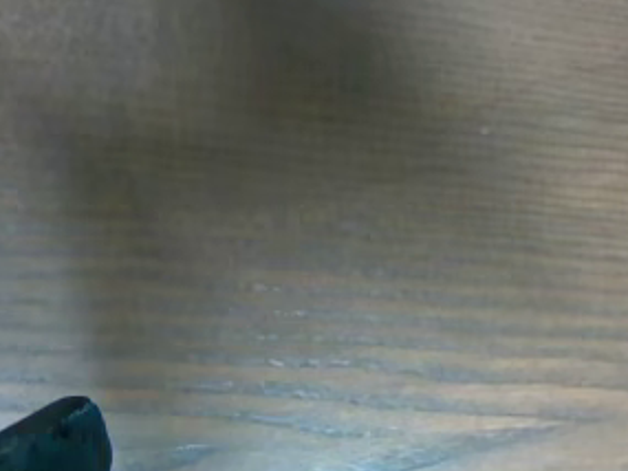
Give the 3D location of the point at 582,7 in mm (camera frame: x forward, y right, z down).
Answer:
(248, 99, -84)

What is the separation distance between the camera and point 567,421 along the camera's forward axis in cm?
23.0

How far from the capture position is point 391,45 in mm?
236

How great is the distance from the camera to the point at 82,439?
0.098m

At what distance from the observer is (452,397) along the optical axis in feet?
0.742

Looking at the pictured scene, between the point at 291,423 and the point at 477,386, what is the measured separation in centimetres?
5.9

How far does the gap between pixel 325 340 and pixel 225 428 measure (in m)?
0.037

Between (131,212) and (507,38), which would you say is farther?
(507,38)

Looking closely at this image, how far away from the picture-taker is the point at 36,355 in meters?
0.213

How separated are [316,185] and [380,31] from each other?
0.188ft

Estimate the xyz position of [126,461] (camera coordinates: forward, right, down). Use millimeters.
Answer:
(213, -50, 61)

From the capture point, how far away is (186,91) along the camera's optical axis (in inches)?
8.91

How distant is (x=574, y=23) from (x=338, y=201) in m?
0.111

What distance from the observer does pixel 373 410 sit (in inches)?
8.77

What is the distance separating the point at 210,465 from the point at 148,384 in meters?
0.029

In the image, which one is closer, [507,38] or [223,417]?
[223,417]

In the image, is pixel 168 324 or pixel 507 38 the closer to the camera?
pixel 168 324

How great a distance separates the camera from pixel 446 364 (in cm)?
22.7

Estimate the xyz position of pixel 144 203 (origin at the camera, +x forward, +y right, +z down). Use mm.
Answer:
(221, -48, -10)

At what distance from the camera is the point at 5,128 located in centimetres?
21.9
